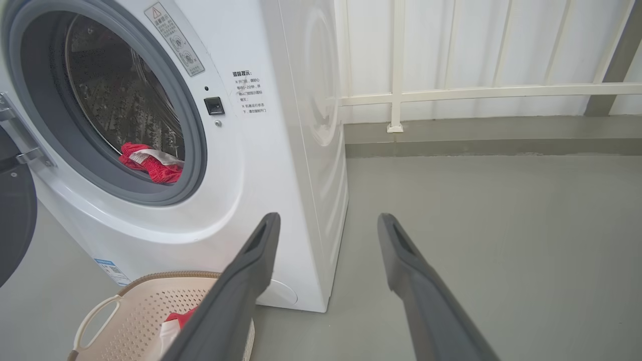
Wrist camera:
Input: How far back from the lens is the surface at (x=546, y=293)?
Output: approx. 46.1 centimeters
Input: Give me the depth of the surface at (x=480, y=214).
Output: approx. 66.6 centimeters
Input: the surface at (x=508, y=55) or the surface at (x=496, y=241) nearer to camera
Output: the surface at (x=496, y=241)
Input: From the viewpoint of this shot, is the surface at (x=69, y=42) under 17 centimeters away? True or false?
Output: false
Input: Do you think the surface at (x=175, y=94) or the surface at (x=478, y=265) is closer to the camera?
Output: the surface at (x=175, y=94)
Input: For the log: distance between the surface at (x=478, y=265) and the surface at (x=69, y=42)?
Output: approx. 87.5 centimeters
